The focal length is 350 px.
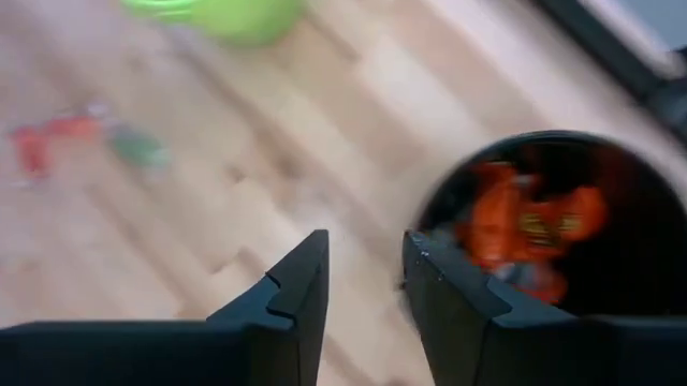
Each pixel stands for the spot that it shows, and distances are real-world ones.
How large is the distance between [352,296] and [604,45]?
0.282 metres

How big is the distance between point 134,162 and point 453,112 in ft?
0.975

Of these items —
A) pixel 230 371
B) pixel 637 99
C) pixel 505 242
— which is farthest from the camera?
pixel 637 99

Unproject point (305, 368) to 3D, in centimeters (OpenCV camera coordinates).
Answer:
(-0.7, 3.4, 6.7)

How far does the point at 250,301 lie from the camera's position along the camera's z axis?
6.4cm

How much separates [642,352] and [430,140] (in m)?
0.269

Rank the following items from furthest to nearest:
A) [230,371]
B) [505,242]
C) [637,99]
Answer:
[637,99]
[505,242]
[230,371]

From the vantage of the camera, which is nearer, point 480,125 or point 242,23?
point 242,23

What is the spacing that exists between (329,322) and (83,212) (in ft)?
0.869

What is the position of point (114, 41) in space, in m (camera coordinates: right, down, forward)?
(-0.218, -0.144, 0.332)

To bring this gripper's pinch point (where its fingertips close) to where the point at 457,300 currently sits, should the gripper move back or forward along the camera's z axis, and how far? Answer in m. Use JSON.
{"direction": "back", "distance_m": 0.038}

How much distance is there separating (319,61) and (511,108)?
16.6 cm

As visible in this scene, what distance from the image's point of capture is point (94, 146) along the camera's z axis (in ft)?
1.110

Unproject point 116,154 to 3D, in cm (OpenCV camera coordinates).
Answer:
(-21.7, -3.5, 33.5)

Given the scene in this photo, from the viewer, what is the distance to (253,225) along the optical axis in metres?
0.319

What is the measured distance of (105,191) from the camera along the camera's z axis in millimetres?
339

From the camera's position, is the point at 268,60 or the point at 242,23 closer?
the point at 242,23

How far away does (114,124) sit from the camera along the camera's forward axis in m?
0.334

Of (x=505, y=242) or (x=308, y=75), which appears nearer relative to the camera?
(x=505, y=242)

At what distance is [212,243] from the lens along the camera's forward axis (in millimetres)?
326

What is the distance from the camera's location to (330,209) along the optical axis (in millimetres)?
309

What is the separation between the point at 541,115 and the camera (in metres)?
0.282

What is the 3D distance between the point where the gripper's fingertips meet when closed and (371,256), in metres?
0.201

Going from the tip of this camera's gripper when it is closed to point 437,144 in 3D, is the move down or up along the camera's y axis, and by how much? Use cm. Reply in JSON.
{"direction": "up", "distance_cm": 5.8}

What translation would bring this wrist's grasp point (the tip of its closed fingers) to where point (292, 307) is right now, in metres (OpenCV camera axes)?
(-0.019, 0.002, -0.047)

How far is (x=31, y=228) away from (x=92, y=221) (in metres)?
0.071

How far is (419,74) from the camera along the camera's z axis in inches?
11.58
